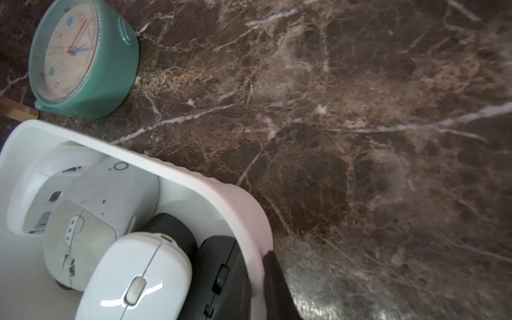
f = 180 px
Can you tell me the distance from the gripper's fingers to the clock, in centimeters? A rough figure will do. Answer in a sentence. I estimate 25 cm.
